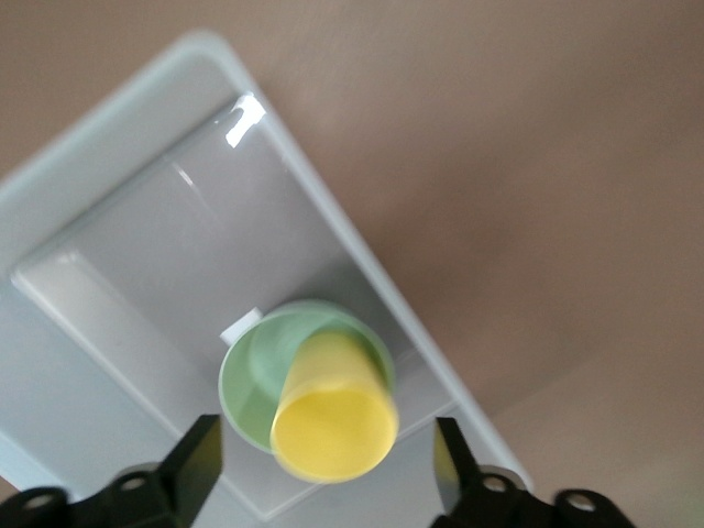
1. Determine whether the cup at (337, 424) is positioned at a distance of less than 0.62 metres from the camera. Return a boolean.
True
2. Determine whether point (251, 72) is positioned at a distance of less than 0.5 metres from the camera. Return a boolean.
True
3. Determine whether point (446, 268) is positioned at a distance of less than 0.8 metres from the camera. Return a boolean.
True
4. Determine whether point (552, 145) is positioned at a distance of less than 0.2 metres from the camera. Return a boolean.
False
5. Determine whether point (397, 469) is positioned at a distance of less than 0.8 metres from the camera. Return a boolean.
True
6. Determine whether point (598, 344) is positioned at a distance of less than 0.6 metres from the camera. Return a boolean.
True
